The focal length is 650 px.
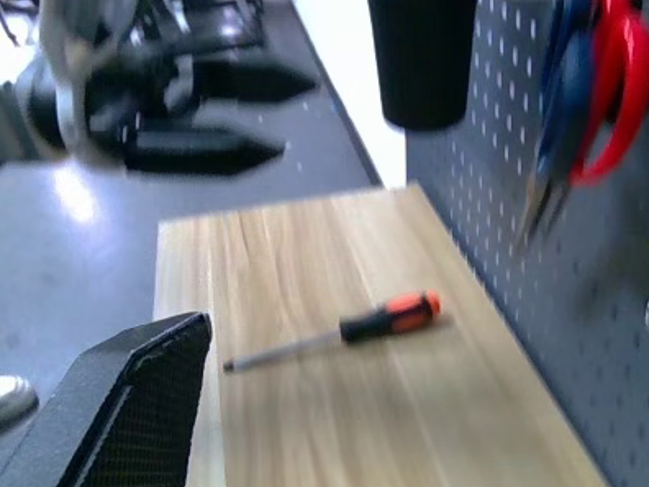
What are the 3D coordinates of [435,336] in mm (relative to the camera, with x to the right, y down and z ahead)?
(90, 75, 514)

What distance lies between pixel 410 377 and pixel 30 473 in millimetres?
434

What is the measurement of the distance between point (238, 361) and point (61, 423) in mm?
452

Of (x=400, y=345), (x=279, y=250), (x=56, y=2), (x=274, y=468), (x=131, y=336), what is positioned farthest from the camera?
(x=279, y=250)

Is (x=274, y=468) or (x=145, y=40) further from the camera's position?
(x=274, y=468)

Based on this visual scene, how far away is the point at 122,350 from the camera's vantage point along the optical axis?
0.269ft

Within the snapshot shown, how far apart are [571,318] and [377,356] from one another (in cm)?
15.2

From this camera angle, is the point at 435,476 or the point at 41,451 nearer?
the point at 41,451

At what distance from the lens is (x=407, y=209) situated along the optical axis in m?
0.691

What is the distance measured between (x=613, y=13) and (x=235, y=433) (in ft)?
1.140

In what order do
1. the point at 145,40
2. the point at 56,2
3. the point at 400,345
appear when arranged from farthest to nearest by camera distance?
1. the point at 400,345
2. the point at 145,40
3. the point at 56,2

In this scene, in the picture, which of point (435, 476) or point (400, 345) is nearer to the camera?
point (435, 476)

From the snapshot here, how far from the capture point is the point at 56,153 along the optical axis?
14.80 inches

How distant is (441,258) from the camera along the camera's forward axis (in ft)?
1.989

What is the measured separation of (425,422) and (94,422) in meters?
0.398

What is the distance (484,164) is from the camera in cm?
56.0

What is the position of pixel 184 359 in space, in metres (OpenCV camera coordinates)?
(-0.020, 0.017, 0.092)

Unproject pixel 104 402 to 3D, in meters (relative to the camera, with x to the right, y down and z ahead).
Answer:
(-0.024, 0.017, 0.070)

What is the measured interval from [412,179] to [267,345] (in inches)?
13.75

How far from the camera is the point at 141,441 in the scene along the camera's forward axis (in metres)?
0.075

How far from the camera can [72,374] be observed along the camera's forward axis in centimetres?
7.7

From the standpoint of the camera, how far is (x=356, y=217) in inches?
27.03

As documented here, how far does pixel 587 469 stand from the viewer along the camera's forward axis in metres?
0.393
